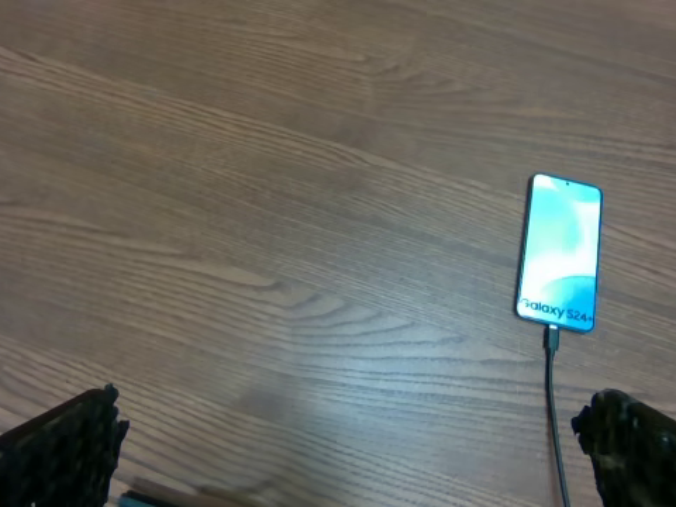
How far are you from the phone seen at column 559, row 251? Measure from the fingertips. Report lengths in cm.
Around 42.6 centimeters, I'd say.

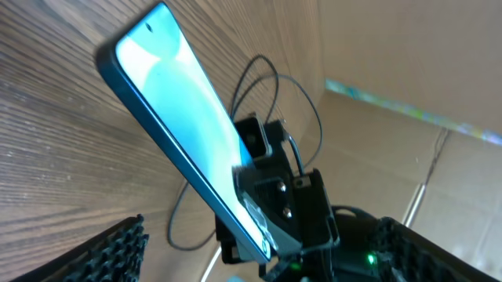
How far are you from the phone seen at column 150, row 70? Measure from the fingertips. Report lengths in cm.
Around 7.1 centimeters, I'd say.

